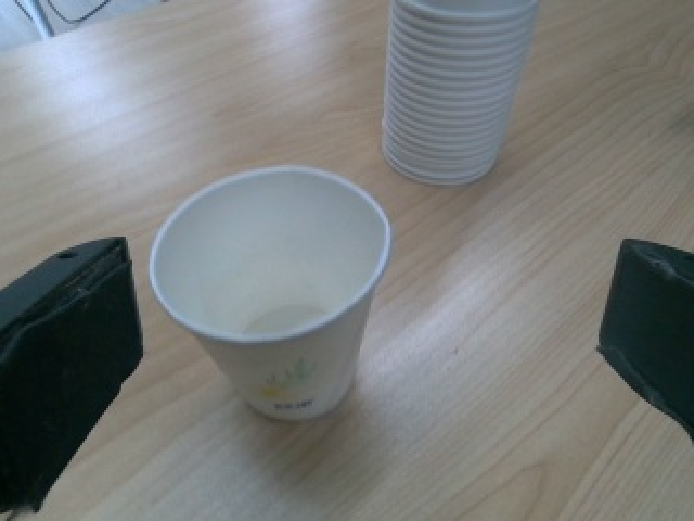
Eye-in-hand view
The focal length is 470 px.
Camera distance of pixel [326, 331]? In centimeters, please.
It's 13.0 centimeters away.

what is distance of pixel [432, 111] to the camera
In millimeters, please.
About 246 millimeters from the camera.

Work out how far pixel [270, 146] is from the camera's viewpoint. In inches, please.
12.1 inches or so.

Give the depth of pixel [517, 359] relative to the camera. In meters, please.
Roughly 0.208 meters from the viewpoint.

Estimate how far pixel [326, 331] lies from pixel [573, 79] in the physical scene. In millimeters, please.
I get 327 millimeters.

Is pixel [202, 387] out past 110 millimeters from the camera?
Yes.

